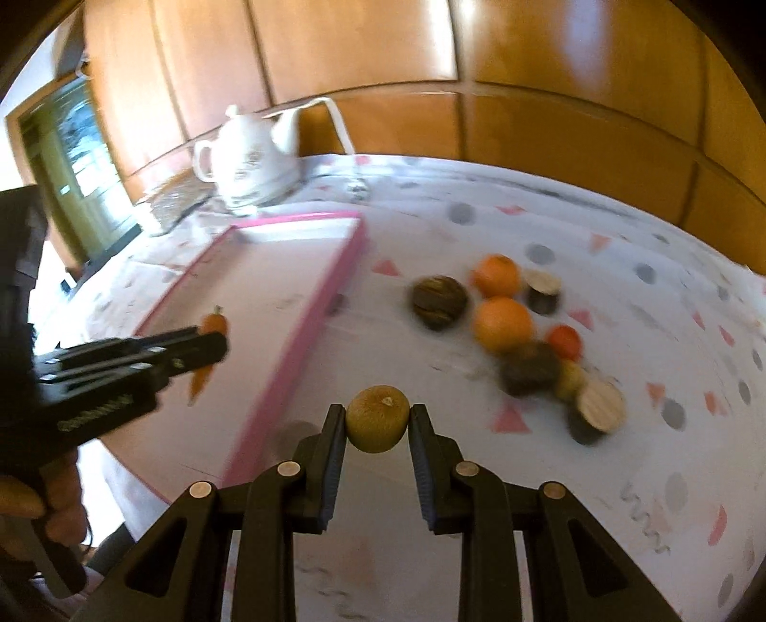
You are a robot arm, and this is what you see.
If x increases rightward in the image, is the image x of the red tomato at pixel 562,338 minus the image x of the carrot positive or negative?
positive
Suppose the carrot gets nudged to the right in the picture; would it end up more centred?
yes
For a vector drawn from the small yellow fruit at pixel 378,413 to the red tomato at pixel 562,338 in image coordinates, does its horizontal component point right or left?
right
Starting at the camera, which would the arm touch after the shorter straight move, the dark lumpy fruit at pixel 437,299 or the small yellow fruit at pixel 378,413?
the small yellow fruit
